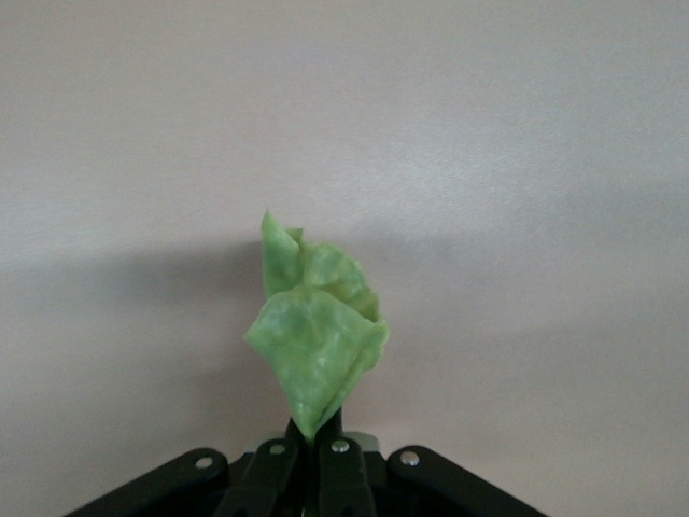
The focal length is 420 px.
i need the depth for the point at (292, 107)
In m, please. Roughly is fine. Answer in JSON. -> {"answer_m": 0.21}
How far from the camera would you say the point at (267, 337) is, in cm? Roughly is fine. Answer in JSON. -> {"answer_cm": 15}
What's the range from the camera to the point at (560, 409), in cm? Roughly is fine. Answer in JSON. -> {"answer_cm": 23}
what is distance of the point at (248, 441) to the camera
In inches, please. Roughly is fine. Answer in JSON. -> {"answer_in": 9}
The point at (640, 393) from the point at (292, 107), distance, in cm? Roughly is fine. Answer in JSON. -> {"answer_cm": 24}
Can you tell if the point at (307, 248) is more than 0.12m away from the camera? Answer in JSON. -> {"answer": true}
